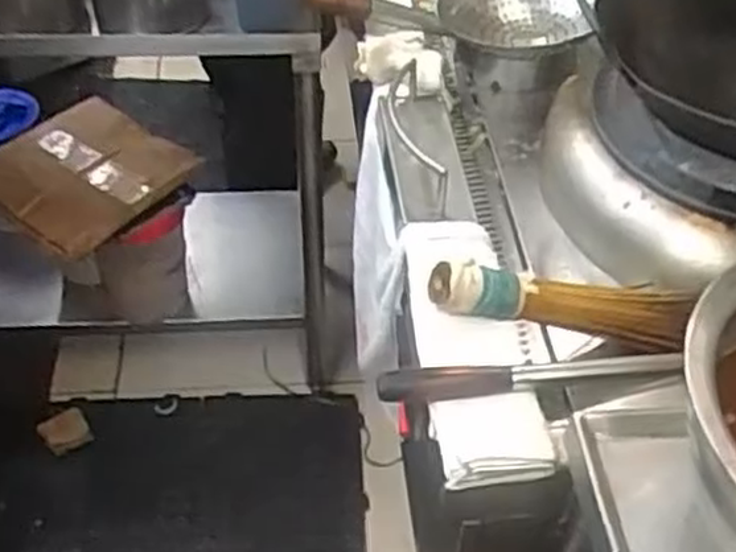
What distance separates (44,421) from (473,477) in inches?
45.68

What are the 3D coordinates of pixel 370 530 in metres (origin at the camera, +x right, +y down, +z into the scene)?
(0.005, 0.472, 1.740)

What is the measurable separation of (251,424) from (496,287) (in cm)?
105.3

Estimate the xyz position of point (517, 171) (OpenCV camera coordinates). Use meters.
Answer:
(0.199, -0.140, 1.248)

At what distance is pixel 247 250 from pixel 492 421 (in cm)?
114.8

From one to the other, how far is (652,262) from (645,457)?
14.02 inches

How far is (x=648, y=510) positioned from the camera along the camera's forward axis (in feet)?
2.385

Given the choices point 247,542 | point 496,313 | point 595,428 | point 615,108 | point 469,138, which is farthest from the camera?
point 247,542

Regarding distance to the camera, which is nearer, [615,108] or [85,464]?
[615,108]

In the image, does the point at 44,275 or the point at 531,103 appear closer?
the point at 531,103

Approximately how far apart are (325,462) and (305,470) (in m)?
0.041

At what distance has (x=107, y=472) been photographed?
5.673 ft

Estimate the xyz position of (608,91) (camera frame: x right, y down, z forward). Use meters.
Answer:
(0.290, -0.222, 1.130)

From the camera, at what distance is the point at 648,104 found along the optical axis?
1034mm

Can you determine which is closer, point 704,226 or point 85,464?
point 704,226

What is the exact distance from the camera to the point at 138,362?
73.92 inches

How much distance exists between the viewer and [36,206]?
151.7 cm

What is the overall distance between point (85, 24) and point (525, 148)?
2.093ft

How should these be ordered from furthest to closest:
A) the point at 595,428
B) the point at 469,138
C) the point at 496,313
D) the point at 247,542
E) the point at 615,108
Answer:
the point at 247,542 → the point at 469,138 → the point at 615,108 → the point at 496,313 → the point at 595,428

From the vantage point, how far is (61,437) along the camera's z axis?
172.8 centimetres

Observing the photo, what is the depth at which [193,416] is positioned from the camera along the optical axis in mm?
1841

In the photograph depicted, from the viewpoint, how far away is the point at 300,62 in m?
1.296

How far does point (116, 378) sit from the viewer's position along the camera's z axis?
1.856 meters
